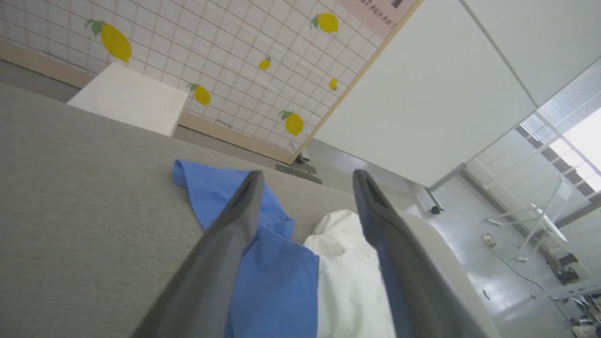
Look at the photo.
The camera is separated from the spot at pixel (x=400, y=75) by 39.7 in.
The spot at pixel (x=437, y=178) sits 62.0 in from the camera.
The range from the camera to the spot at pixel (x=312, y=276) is 7.5 in.
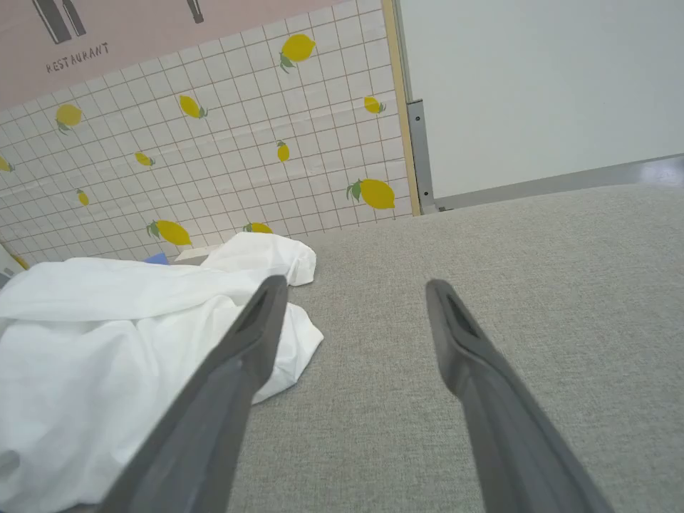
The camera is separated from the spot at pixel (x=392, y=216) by 35.8 in.
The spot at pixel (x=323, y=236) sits 16.1 in from the camera.
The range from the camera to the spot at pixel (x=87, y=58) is 30.3 in.
